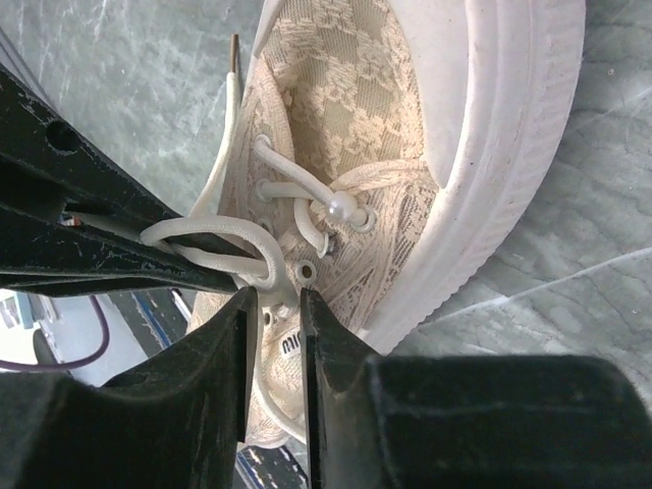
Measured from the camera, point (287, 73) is 142 mm away.
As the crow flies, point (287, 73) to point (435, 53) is 57 mm.
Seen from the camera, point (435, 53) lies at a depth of 100 mm.
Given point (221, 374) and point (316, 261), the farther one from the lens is point (316, 261).
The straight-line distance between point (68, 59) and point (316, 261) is 363 mm.
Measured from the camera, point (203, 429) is 70 mm away.
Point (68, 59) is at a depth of 373 mm.
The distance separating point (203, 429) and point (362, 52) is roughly 104 mm.
